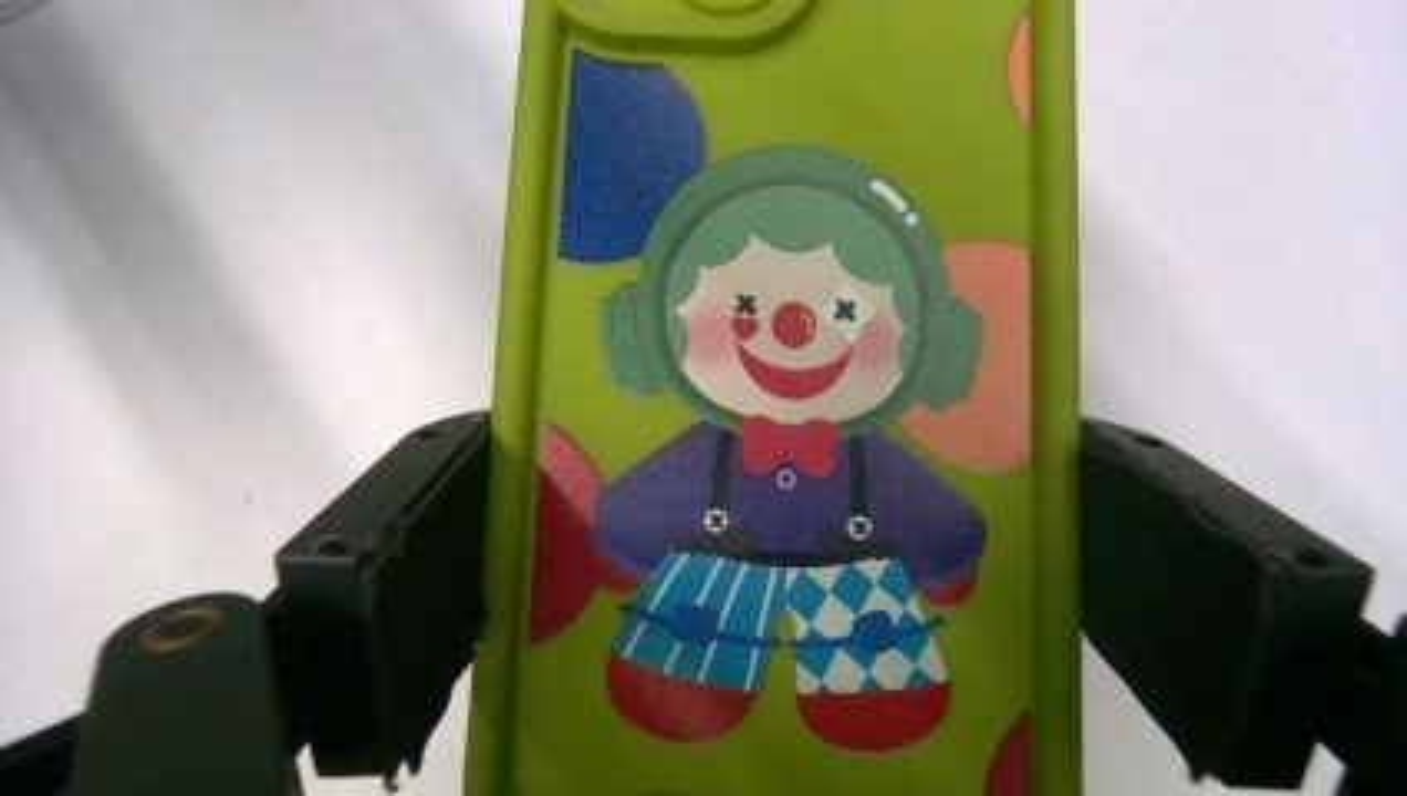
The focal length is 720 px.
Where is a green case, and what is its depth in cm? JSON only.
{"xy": [784, 555], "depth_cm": 8.0}
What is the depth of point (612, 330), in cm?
8.3
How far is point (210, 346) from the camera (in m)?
0.185
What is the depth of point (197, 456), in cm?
17.8
